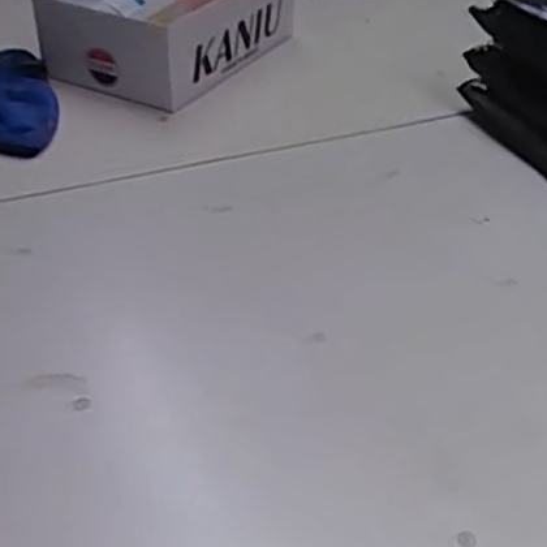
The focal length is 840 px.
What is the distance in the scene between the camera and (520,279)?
2.955 feet

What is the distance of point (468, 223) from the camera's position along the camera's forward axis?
961mm

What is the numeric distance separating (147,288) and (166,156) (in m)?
0.285

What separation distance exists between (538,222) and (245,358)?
1.358 feet

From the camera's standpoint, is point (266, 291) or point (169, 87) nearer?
point (266, 291)

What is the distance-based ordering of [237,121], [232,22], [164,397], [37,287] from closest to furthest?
[164,397] < [37,287] < [237,121] < [232,22]

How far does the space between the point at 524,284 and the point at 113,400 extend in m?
0.449

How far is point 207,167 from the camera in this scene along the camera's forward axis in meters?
1.035

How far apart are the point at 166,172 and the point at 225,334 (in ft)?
0.910

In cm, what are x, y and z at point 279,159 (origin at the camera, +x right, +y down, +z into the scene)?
(0.8, -14.4, 106.4)

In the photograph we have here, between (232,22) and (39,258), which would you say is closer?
(39,258)

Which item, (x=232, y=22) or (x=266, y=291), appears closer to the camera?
(x=266, y=291)

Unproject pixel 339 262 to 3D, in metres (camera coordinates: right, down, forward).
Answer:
(0.070, -0.012, 0.892)

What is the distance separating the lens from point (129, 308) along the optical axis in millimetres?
829

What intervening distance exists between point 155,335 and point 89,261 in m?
0.120

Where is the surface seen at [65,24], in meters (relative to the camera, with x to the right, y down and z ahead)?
(-0.264, -0.318, 1.085)

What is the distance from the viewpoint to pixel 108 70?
44.12 inches

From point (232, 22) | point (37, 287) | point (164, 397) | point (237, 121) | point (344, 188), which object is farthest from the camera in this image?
point (232, 22)

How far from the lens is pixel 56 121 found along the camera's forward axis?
105.9 cm

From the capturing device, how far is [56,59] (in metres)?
1.125

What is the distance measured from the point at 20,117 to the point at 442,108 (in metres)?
0.605

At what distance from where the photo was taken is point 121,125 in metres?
1.110

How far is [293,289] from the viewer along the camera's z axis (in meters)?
0.858
